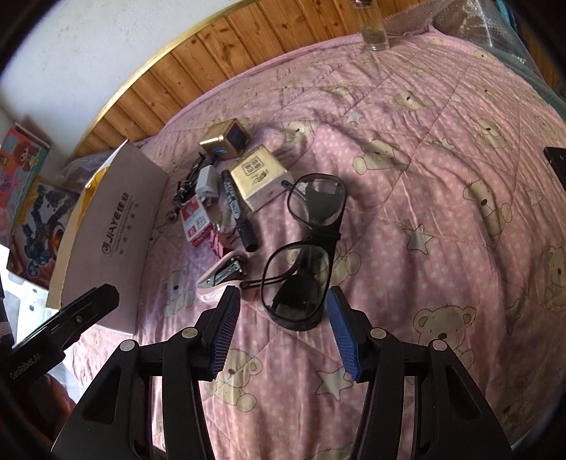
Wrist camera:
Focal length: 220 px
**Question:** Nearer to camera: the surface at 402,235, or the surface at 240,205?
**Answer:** surface at 402,235

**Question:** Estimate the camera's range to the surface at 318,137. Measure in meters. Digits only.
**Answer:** 0.25

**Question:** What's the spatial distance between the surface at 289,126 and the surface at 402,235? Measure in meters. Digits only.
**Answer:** 0.22

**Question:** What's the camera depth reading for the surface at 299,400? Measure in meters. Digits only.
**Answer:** 0.13

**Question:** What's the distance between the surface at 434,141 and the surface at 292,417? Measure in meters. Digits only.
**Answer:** 0.30

